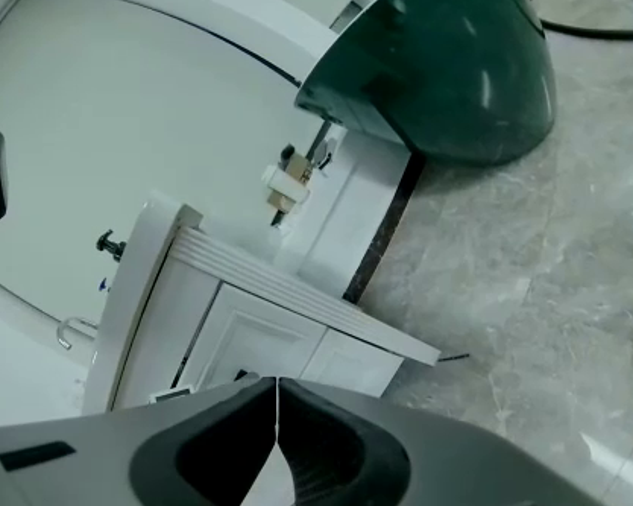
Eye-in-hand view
Between pixel [211, 332] and pixel [377, 266], the lens is nearest to pixel [211, 332].
Of the pair the white cabinet @ [233, 322] and pixel [372, 251], the one farther out is pixel [372, 251].
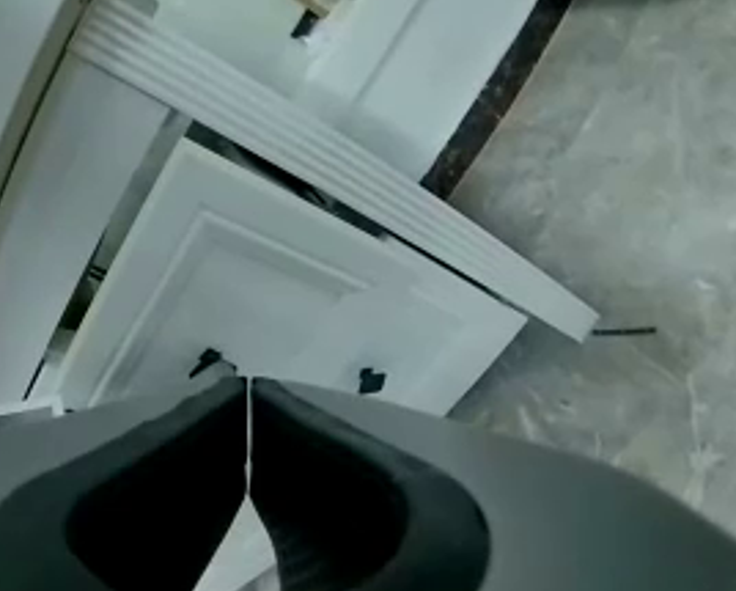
Between pixel [435, 273] and pixel [61, 111], the lens is nearest to pixel [61, 111].
Of the pair pixel [50, 224] and pixel [449, 12], the one farther out is pixel [449, 12].
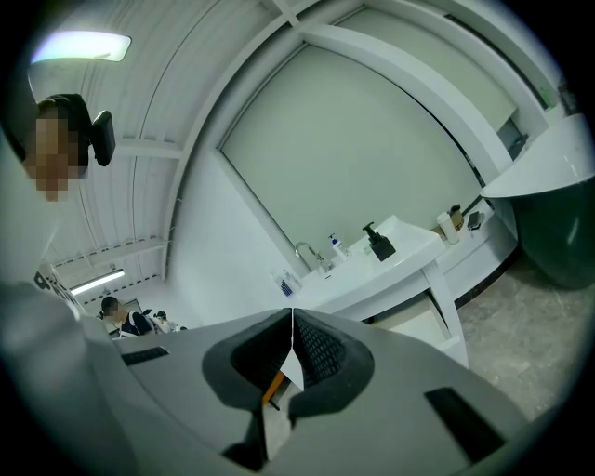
Between pixel [170, 288] and pixel [361, 115], the lens is nearest to pixel [361, 115].
Of the pair pixel [189, 288] and pixel [286, 285], the one farther out is pixel [189, 288].
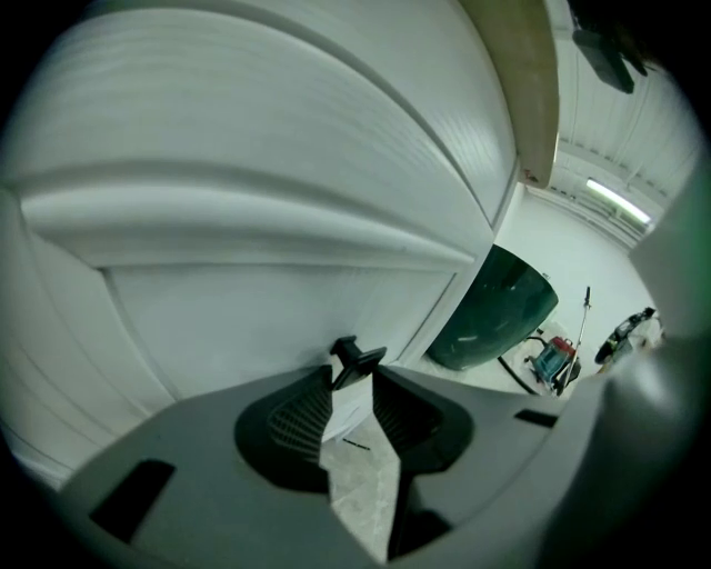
Between pixel [358, 436] and pixel [482, 318], the lens is nearest to pixel [358, 436].
Of the pair pixel [491, 260] and pixel [479, 377], the one farther out is pixel [479, 377].
